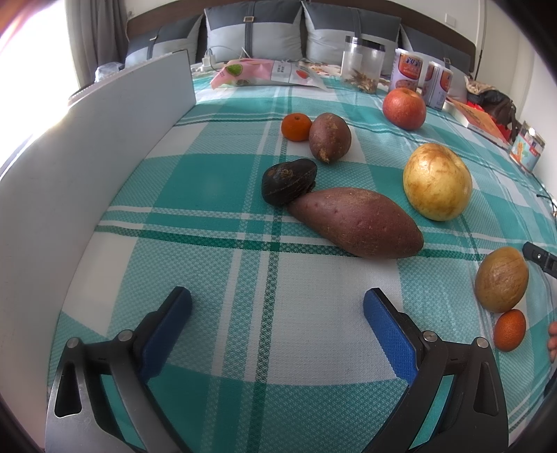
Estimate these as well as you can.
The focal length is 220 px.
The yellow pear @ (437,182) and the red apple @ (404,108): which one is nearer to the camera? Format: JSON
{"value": "yellow pear"}
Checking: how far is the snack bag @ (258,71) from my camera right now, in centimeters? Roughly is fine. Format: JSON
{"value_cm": 31}
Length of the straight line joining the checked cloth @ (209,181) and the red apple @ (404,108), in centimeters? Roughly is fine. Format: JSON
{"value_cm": 26}
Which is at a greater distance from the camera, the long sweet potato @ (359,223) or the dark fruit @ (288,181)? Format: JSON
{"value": "dark fruit"}
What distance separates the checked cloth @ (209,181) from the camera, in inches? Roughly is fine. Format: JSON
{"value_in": 7}
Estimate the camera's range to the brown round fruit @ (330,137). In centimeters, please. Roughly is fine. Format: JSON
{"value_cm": 16}
